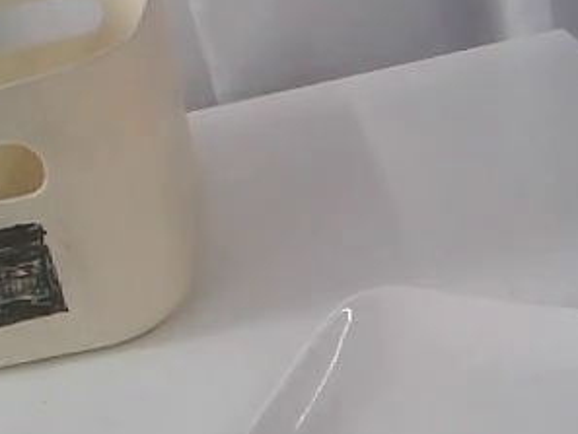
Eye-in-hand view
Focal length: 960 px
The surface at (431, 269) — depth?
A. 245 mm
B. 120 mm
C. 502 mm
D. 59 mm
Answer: C. 502 mm
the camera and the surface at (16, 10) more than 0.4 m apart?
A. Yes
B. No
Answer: A. Yes
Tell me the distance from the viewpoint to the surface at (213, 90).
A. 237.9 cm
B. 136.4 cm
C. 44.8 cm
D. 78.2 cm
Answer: D. 78.2 cm
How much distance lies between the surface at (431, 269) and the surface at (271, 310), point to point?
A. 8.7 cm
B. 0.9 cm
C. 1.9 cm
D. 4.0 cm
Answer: A. 8.7 cm
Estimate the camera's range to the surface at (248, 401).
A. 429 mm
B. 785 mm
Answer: A. 429 mm
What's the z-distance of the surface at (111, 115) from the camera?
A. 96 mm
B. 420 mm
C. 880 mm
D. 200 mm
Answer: B. 420 mm
